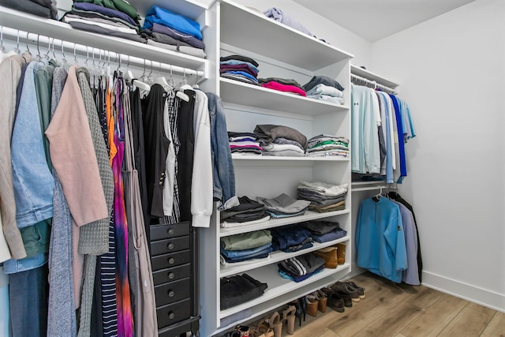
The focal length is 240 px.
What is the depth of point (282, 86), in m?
1.585
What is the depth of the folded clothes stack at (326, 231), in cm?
184.1
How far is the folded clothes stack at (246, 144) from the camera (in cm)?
143.1
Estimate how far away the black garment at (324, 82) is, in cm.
183.3
